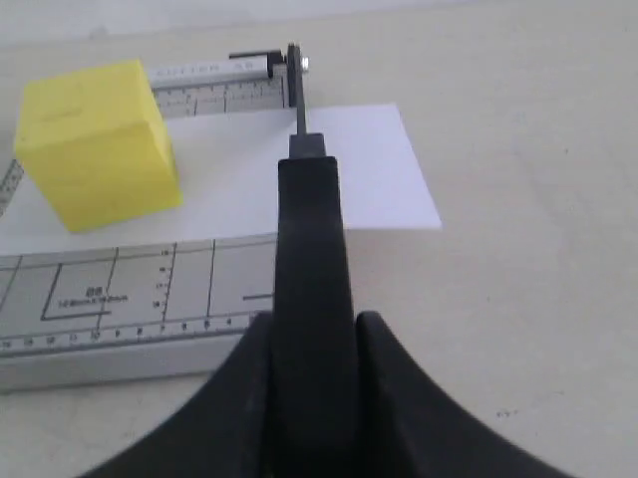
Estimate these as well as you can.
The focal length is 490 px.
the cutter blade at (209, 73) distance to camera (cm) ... 35
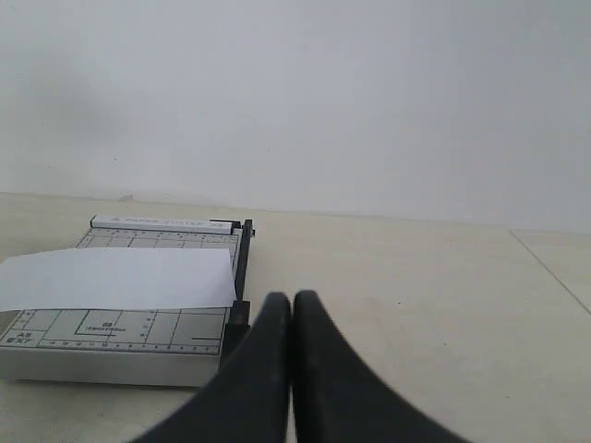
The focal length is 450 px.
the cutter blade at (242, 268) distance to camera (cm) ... 48
